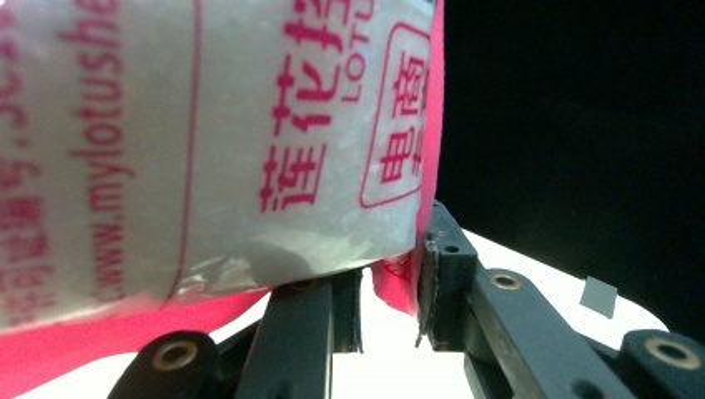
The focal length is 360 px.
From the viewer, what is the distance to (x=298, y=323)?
61 mm

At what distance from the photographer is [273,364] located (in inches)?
2.06

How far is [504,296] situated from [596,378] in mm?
20

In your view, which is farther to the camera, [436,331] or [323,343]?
[436,331]

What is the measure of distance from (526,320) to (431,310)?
0.069 ft

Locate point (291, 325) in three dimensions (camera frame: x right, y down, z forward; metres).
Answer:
(-0.010, 0.021, 0.060)

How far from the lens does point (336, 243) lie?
0.07 metres

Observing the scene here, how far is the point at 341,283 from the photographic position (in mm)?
78

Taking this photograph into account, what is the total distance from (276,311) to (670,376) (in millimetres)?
61

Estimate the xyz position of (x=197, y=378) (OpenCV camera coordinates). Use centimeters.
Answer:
(-2.3, 2.6, 5.2)

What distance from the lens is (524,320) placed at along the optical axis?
62mm

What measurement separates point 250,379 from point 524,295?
51 millimetres

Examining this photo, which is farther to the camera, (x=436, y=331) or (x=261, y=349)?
(x=436, y=331)

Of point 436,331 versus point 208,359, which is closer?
point 208,359

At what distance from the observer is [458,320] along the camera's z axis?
7.9 cm

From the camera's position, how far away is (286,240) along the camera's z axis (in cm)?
6.2

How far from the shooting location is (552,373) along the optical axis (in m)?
0.05
